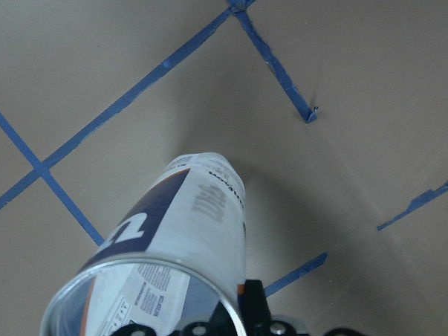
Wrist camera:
In my own camera frame, to point at the bucket at column 176, row 230 I have to go up.
Seen from the wrist camera, the bucket at column 176, row 230 is offset from the fingertips by 2.8 centimetres to the left.
